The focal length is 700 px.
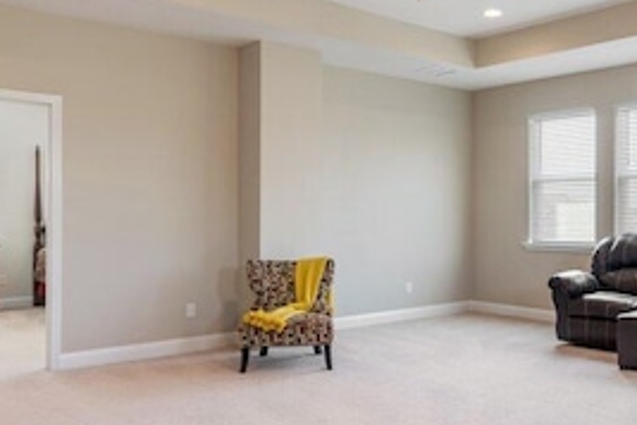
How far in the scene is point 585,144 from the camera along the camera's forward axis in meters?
7.28

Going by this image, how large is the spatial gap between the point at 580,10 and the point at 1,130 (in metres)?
7.79

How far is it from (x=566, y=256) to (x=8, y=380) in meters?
5.29

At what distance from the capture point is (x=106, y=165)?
6.18 meters

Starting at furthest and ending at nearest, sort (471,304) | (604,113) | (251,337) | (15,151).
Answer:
1. (15,151)
2. (471,304)
3. (604,113)
4. (251,337)

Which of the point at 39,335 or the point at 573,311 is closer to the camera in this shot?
the point at 573,311

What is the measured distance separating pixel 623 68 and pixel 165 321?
5099mm

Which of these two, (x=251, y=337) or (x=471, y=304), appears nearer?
(x=251, y=337)

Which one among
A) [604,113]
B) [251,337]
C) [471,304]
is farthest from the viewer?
[471,304]

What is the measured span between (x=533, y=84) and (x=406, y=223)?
2.18 meters

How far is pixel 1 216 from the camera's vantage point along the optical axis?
33.9ft

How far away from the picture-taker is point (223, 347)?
21.8 feet

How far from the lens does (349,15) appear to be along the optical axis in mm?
6308

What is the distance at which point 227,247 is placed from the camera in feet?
22.2

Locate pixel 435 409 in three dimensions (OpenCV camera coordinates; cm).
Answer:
(75, 124, 434)

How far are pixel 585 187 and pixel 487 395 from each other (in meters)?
3.56

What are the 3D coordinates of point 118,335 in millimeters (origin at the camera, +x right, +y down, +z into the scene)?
(-1585, 1016, 6235)

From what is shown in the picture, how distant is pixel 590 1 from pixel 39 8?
4441mm

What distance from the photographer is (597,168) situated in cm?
710

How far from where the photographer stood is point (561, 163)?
24.7ft

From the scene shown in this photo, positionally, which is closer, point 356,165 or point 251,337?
point 251,337

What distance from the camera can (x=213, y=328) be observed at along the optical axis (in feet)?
21.9

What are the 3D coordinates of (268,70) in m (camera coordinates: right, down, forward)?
(-0.40, -1.28, 6.49)
